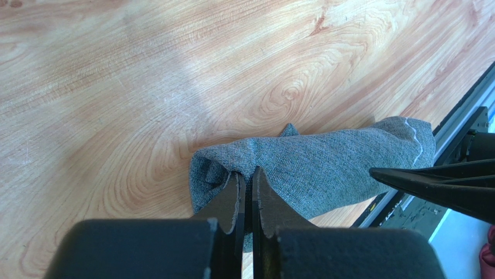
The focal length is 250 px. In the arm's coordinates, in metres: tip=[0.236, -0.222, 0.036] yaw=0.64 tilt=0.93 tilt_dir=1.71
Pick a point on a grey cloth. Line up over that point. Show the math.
Grey cloth: pixel (317, 165)
Spot straight below the gripper: (226, 165)
Gap right in the image ≈ 0.047 m
Gap up in the image ≈ 0.003 m
Image right, in the arm's axes = (cos(yaw), sin(yaw)) = (cos(0.64), sin(0.64)) = (0.802, 0.597)
Image up, in the arm's axes = (-sin(yaw), cos(yaw)) = (-0.597, 0.802)
Move = gap right × image right + gap up × image up = 0.047 × (0.802, 0.597) + 0.003 × (-0.597, 0.802) = (0.036, 0.030) m
Target = tip + move = (0.236, -0.222) + (0.036, 0.030) = (0.272, -0.192) m
Distance to move = √(0.036² + 0.030²) = 0.047 m
Lined up before moving (within 0.02 m)? 0.047 ≥ 0.02, so no
